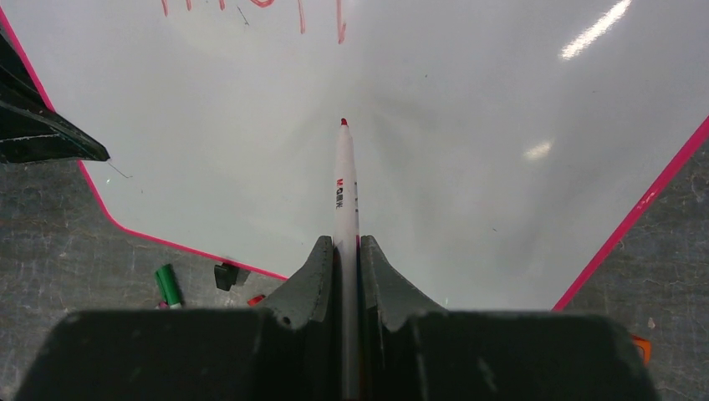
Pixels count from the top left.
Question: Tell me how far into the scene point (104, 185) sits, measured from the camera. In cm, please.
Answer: Approx. 32 centimetres.

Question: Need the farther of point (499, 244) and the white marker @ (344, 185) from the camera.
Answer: Point (499, 244).

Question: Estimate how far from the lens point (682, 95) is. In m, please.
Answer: Approx. 0.18 metres.

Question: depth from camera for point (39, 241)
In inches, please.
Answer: Approx. 15 inches.

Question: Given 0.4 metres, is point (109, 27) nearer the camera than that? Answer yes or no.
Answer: Yes.

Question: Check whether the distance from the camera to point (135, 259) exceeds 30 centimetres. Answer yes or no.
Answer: Yes.

